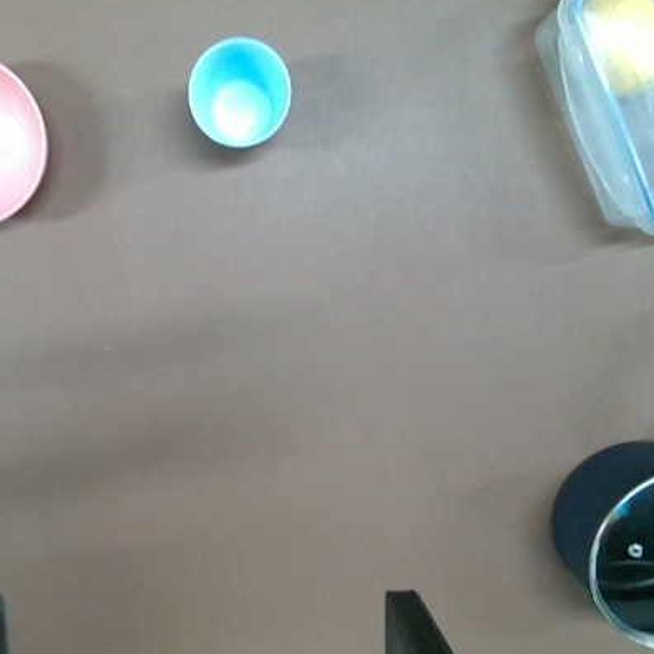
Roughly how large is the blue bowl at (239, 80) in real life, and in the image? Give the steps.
Real span: about 8.3 cm
Opposite edges: (239, 39), (239, 146)
Span in the image = 146 - 39 = 107 px
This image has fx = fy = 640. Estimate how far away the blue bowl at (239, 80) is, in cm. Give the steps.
Distance = focal length * real span / span in the image = 640 * 8.3 / 107 = 49.6 cm
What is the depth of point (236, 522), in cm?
63.4
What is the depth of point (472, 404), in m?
0.599
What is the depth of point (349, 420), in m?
0.607
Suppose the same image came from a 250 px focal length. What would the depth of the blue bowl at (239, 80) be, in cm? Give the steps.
Distance = focal length * real span / span in the image = 250 * 8.3 / 107 = 19.4 cm
